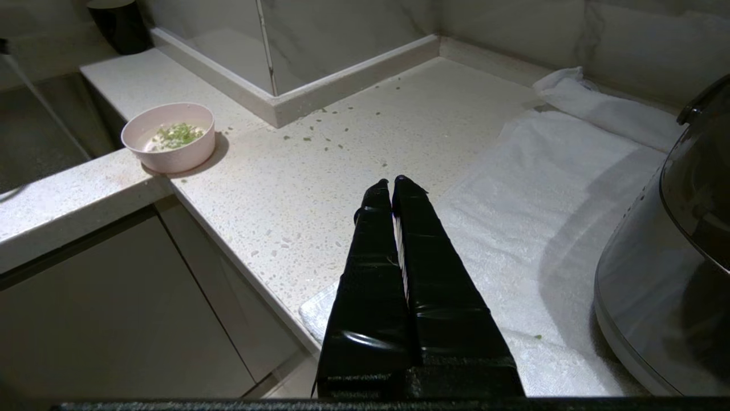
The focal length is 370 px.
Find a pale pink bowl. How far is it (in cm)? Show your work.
Pixel: (175, 160)
Edges: (126, 146), (213, 131)
Size in pixels = √((213 − 126)² + (146 − 131)²) = 88 px
Actual size ≈ 11.5 cm
Distance from the camera = focal length × actual size ÷ size in pixels = 370 × 11.5 ÷ 88 = 48.4 cm
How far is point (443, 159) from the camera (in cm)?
51.6
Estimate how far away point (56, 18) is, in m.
0.795
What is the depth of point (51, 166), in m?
0.828
